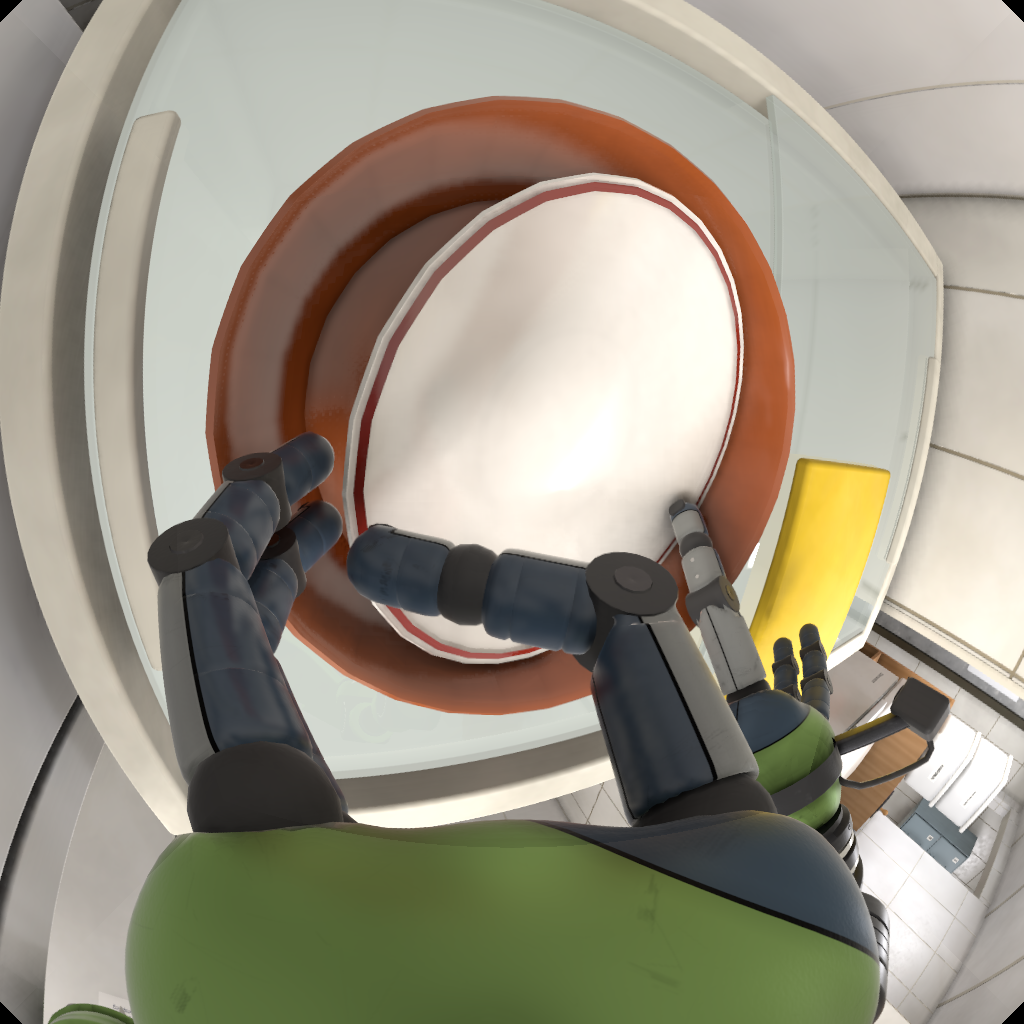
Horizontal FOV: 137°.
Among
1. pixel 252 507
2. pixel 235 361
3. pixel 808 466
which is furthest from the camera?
pixel 808 466

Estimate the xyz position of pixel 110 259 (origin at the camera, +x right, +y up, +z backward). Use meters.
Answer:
(-0.169, 0.106, -0.099)

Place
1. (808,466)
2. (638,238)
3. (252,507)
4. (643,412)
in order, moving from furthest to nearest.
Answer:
1. (808,466)
2. (643,412)
3. (638,238)
4. (252,507)

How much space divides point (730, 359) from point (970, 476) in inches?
21.36

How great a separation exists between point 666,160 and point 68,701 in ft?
1.673

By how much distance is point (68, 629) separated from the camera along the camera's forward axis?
0.409ft

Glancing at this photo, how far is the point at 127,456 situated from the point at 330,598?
0.114 m

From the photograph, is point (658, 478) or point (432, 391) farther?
point (658, 478)

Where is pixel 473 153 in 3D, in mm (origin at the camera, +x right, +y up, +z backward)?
(-15, 135, -121)

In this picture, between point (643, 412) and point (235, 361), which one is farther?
point (643, 412)

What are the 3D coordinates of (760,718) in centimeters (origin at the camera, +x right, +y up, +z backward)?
(9.9, -8.2, -13.7)

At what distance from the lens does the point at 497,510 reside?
18.0 cm

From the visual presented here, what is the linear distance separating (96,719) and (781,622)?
0.490m

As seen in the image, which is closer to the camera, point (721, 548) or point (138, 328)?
point (138, 328)

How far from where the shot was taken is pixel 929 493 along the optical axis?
410mm

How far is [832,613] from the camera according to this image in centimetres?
34.6

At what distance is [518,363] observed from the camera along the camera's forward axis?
150 millimetres

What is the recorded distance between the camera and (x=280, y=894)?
21mm

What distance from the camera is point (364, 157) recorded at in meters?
0.095

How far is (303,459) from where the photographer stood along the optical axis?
10.3 centimetres

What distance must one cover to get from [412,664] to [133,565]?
144 millimetres

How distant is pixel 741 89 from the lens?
0.168 metres

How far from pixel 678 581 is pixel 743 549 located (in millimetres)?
42
